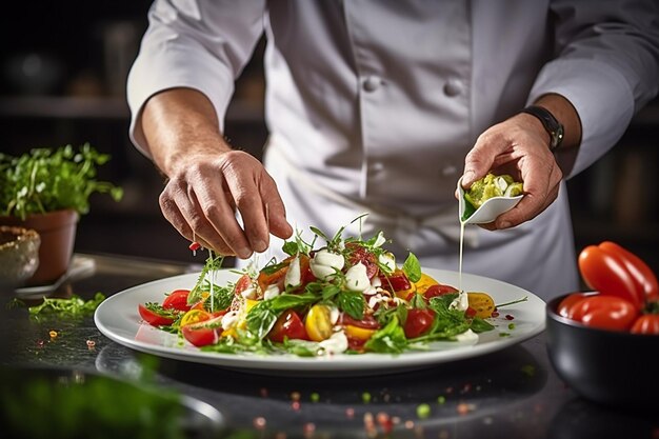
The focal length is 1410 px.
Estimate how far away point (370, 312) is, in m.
1.04
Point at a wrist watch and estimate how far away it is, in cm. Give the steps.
Position in the image: (547, 124)
Edges: (534, 105), (560, 143)
Apparent span = √((560 − 534)² + (143 − 105)²) = 46 px
Real span ≈ 4.1 cm
Distance = focal length × real span ÷ apparent span = 1410 × 4.1 ÷ 46 = 125.7 cm
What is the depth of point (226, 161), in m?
1.10
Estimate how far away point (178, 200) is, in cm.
111.6
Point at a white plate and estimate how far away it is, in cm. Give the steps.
Position in the image: (173, 347)
Edges: (100, 328), (542, 328)
Apparent span = 542 − 100 = 442 px
Real span ≈ 32.7 cm
Distance = focal length × real span ÷ apparent span = 1410 × 32.7 ÷ 442 = 104.3 cm
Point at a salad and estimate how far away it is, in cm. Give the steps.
Position in the image: (321, 303)
Edges: (138, 306), (492, 300)
Apparent span = √((492 − 138)² + (306 − 300)²) = 354 px
Real span ≈ 26.5 cm
Distance = focal length × real span ÷ apparent span = 1410 × 26.5 ÷ 354 = 105.6 cm
